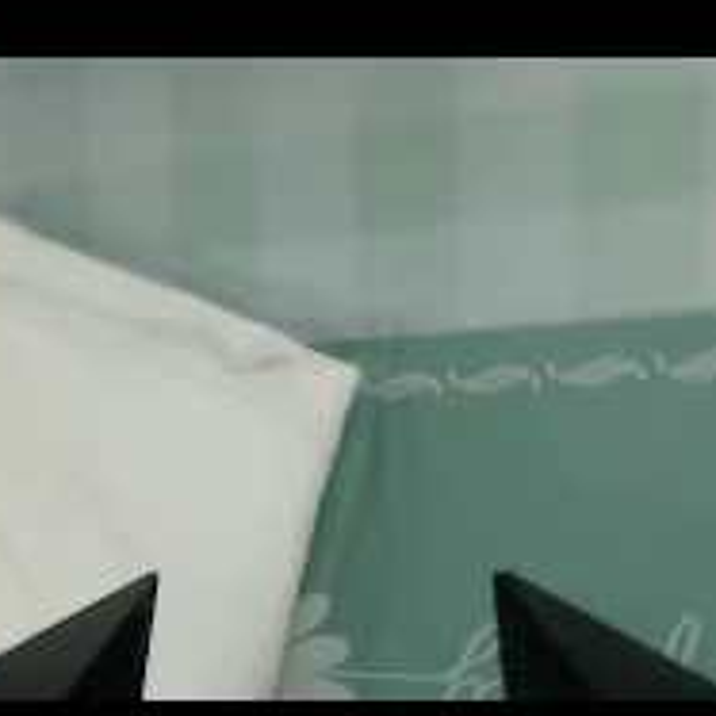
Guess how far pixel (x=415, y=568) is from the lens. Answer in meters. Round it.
About 0.34 m.
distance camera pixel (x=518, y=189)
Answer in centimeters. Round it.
About 32 cm.
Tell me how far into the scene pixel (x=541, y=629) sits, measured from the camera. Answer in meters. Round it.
About 0.16 m.
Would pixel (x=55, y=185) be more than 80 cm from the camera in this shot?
No.
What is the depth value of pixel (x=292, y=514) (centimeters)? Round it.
About 36 cm.
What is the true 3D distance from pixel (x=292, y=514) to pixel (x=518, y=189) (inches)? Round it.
About 6 in.
